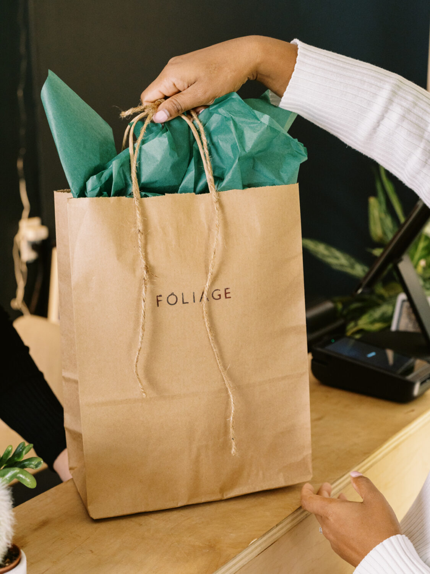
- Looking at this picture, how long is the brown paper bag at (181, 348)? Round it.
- It comes to about 40 centimeters.
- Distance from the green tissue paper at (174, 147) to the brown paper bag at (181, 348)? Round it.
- That's roughly 21 centimeters.
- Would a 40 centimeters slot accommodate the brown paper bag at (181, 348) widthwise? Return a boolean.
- true
